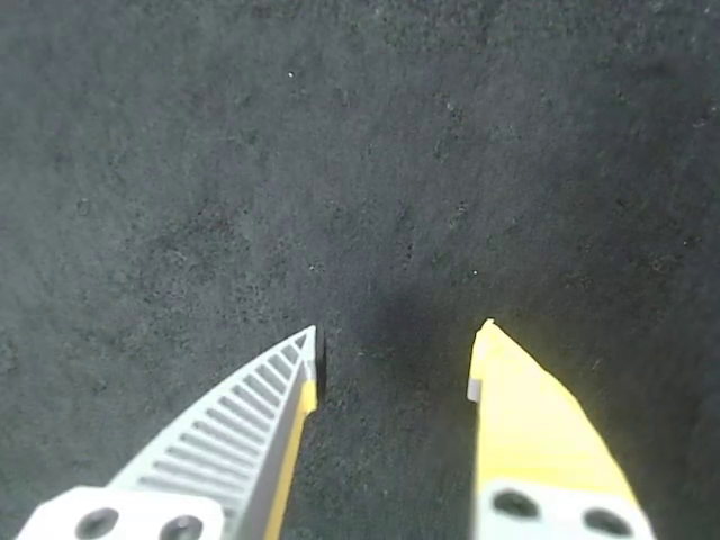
Please determine whether the surface at (443, 242) is closer to the camera than the surface at (172, 476). Return JSON.

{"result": false}

What distance separates the surface at (273, 484) from the camera in inches? Round it. Return JSON.

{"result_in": 4}

I'd like the distance from the camera to the surface at (551, 405). (in inches) Round it. Return JSON.

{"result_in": 4}

which of the surface at (511, 377) and the surface at (515, 63) does the camera see from farther away
Return JSON.

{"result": "surface at (515, 63)"}

How far is the surface at (374, 124) from me, looking through this camera in inches? Round it. Return JSON.

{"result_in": 6}

Distance from the surface at (551, 405) to the surface at (172, 476) in inches? Round it. Return JSON.

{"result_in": 3}

